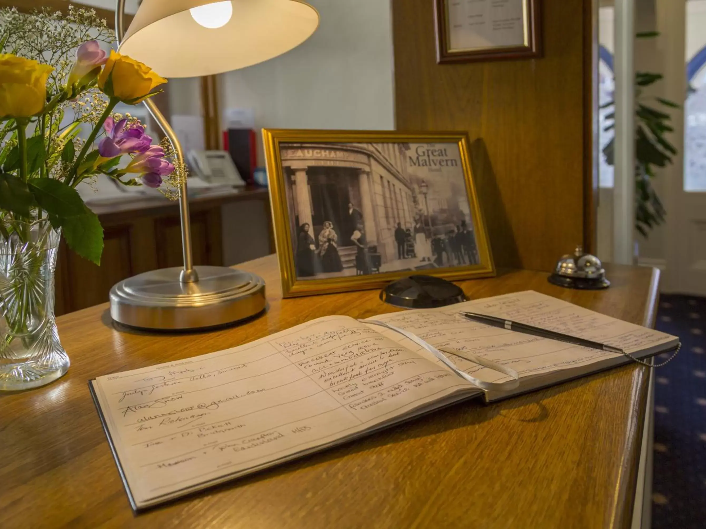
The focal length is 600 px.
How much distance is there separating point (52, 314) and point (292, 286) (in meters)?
0.38

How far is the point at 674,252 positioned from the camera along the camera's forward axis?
3.56 meters

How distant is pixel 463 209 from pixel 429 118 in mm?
221

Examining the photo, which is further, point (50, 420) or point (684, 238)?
point (684, 238)

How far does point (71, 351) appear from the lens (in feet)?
2.39

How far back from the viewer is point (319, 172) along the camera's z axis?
1.01 meters

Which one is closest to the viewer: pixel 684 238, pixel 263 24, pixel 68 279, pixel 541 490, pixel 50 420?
pixel 541 490

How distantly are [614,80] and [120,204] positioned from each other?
1867 mm

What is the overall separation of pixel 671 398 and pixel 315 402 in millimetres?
2083

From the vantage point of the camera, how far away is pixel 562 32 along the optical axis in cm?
107

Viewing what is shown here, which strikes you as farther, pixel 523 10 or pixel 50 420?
pixel 523 10

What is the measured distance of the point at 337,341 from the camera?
2.24ft

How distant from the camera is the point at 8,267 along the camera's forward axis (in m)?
0.61

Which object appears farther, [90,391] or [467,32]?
[467,32]

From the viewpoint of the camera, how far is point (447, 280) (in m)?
1.03

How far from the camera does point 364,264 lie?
3.32ft

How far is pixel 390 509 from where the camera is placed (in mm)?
417

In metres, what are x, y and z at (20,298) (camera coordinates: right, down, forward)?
(-0.35, 0.04, 0.62)

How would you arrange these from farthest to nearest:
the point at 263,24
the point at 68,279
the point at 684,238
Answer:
1. the point at 684,238
2. the point at 68,279
3. the point at 263,24

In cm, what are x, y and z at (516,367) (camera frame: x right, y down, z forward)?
(17, 11, 63)

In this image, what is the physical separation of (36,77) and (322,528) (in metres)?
0.44

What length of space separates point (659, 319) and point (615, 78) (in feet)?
4.84

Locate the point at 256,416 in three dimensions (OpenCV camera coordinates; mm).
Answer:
(-84, 133, 524)
